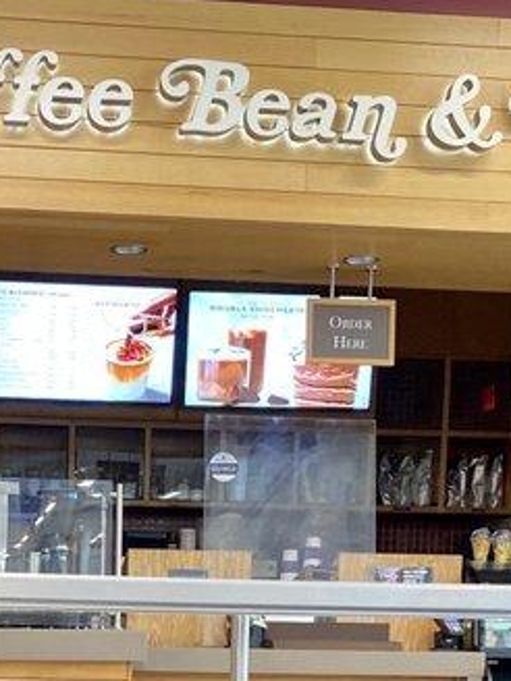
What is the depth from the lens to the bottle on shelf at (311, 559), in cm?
639.6
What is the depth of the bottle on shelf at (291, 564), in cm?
630.1
